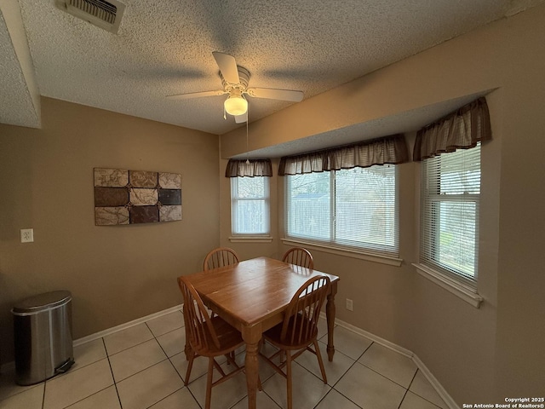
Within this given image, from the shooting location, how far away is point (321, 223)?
8.64 feet

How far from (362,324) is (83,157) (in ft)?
11.3

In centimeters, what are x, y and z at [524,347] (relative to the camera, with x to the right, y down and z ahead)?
(131, 74, 103)

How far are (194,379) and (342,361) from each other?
1.29 metres

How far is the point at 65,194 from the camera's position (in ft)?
6.35

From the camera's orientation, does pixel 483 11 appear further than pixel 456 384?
No

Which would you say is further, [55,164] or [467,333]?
[55,164]

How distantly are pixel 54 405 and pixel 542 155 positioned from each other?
11.0 ft

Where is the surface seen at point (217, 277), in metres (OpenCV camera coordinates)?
(-0.52, 0.68, 1.86)

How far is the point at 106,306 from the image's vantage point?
2.16 meters

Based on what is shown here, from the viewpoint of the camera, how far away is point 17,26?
0.97 m

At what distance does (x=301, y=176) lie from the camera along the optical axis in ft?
9.32

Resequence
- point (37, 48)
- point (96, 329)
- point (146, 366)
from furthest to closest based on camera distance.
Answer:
point (96, 329)
point (146, 366)
point (37, 48)

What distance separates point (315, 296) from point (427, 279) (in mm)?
1022

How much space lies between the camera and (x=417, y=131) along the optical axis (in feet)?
5.97

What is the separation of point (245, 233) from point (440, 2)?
9.41ft

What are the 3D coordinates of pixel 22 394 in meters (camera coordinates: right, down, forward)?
(-1.87, 1.43, 1.48)

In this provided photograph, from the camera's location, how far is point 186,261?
2736mm

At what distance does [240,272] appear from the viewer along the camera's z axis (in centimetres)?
200

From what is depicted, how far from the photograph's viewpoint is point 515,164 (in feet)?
3.42

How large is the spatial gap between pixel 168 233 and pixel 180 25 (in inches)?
86.5

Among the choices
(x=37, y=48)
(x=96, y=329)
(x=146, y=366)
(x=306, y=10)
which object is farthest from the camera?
(x=96, y=329)

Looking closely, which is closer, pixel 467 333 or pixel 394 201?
pixel 467 333
